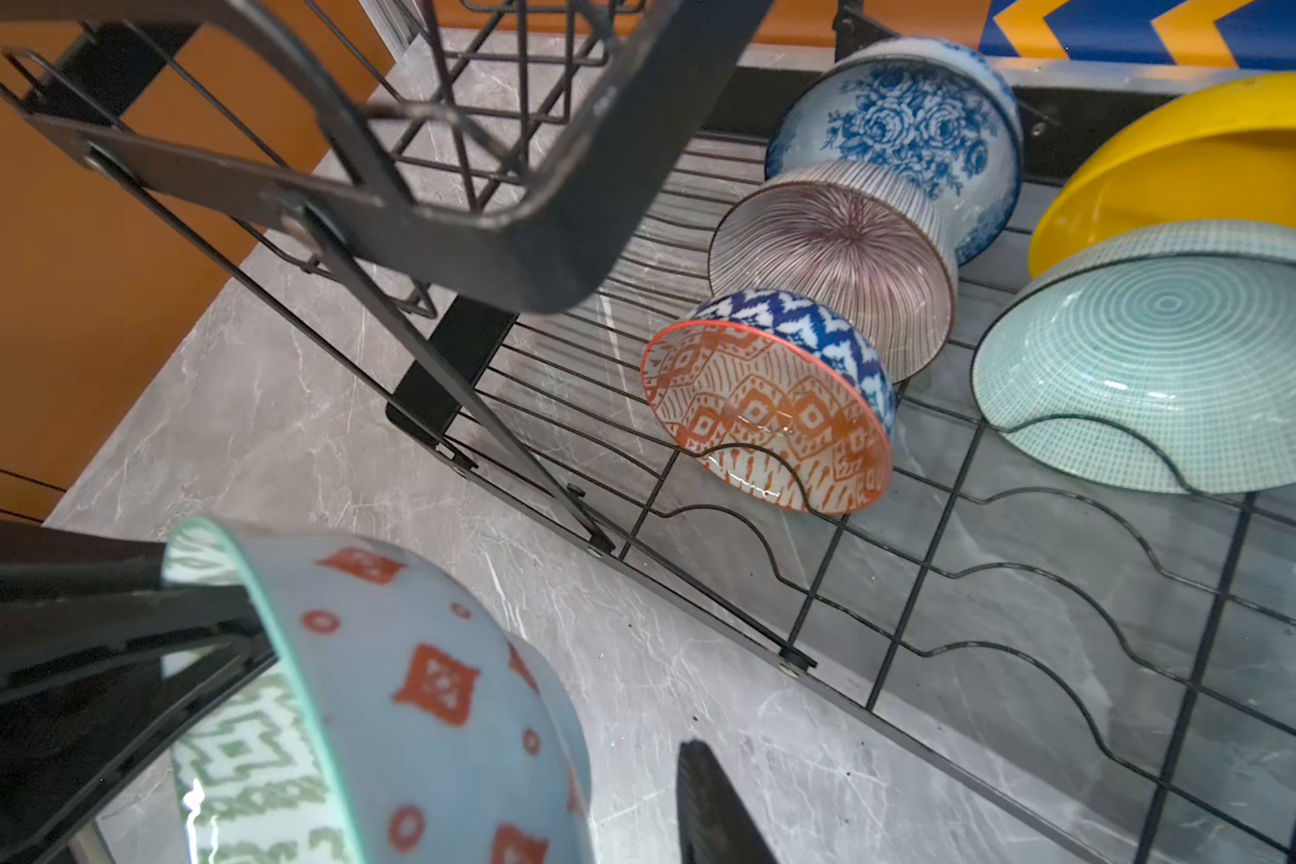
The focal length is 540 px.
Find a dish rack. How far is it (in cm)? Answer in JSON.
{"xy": [1101, 646], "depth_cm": 22.7}
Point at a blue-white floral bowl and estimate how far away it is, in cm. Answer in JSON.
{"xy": [910, 108], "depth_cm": 28.2}
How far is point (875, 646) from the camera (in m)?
0.253
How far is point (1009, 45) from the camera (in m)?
0.368
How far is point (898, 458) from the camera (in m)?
0.281
